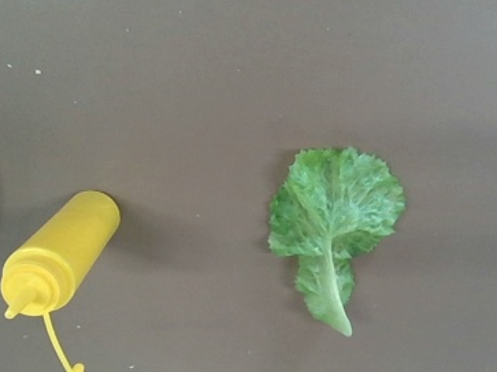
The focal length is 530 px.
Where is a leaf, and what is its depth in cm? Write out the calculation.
Pixel: (340, 200)
Endpoints: (301, 291), (360, 153)
Apparent span = sqrt((360 - 301)^2 + (291 - 153)^2) = 150 px
Actual span ≈ 13.7 cm
Depth = focal length * actual span / apparent span = 530 * 13.7 / 150 = 48.4 cm
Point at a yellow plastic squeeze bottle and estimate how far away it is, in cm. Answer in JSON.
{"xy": [44, 271], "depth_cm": 32.8}
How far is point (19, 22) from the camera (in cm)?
41.7
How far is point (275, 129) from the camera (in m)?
0.45
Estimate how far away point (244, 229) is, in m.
0.49
